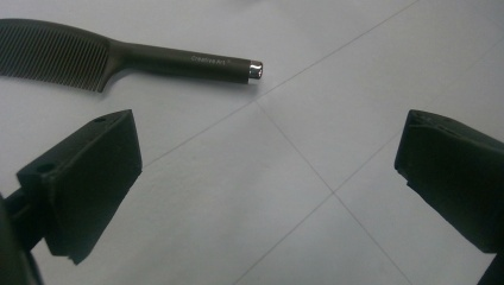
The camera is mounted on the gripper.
<question>With the photo rotated by two full turns, is the handle at <149, 58> to the right or left of the black comb at <52, 52>?</question>
<answer>right</answer>
<question>In image pixels, stepping by dx = x of the handle at <149, 58> minus x of the black comb at <52, 52> moves you which way, right or left?</question>
<answer>right</answer>
